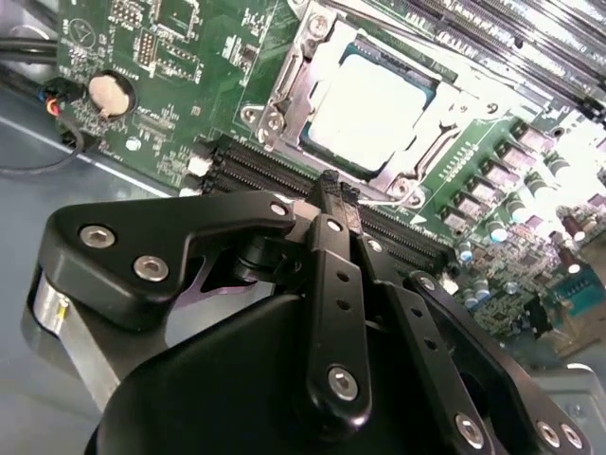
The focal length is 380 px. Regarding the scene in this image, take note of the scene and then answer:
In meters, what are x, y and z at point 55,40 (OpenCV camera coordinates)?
(-0.126, -0.095, 0.190)

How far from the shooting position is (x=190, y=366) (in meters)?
0.061

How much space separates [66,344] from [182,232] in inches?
1.22

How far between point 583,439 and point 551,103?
5.20 inches

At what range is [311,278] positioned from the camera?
0.089 metres

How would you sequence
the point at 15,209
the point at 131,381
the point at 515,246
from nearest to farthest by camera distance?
the point at 131,381 < the point at 15,209 < the point at 515,246

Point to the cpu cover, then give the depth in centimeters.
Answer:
(416,155), 17.5 centimeters

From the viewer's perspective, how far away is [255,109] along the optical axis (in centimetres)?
17.9

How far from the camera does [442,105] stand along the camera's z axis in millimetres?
159

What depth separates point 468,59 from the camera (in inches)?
5.93

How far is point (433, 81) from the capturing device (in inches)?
6.09

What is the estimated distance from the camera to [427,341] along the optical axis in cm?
8.4

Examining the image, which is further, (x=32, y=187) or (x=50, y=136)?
(x=50, y=136)

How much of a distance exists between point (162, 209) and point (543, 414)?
0.097 m

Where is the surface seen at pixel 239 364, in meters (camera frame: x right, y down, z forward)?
(-0.011, 0.024, 0.066)

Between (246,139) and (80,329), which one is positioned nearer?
(80,329)

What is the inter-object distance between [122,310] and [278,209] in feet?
0.196

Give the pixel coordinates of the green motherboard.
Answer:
[151,56]

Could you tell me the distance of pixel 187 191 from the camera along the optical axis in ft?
0.639
